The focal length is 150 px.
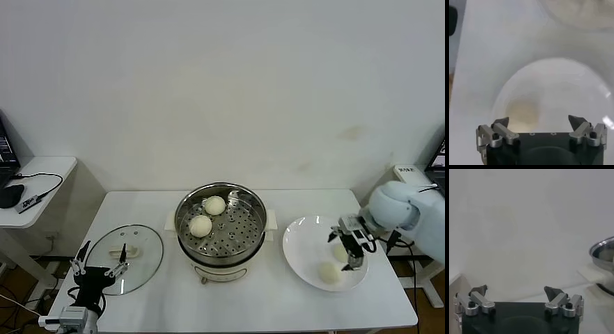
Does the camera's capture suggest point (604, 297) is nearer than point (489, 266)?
Yes

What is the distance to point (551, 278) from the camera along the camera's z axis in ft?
2.227

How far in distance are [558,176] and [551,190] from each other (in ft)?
0.202

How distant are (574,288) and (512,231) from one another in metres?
0.363

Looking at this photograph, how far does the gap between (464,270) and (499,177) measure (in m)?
0.453

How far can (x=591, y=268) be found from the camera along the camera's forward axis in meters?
0.372

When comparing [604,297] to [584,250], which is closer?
[604,297]

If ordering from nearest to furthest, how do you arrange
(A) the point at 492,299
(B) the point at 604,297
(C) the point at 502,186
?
(B) the point at 604,297 → (C) the point at 502,186 → (A) the point at 492,299

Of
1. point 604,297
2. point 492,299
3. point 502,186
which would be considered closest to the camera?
point 604,297

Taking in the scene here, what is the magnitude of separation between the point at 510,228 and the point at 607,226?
15.79 inches

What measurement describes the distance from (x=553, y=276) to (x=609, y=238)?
28.4 centimetres

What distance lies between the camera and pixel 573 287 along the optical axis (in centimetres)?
66.9

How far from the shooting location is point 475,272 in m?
0.680

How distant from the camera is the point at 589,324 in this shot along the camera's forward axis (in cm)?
46.3

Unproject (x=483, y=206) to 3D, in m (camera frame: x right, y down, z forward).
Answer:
(-0.214, -0.204, 0.641)

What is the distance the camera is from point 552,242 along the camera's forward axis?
66.1 cm

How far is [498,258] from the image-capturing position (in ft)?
2.200

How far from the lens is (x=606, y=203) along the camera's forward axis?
2.091ft

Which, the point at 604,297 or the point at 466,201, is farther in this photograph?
the point at 466,201

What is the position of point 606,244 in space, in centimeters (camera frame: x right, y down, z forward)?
(21.8, -1.9, 47.2)

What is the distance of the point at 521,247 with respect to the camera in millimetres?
663

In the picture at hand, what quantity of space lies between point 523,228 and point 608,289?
16.31 inches

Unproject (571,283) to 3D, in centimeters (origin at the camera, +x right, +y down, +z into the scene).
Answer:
(17.1, 14.0, 68.1)
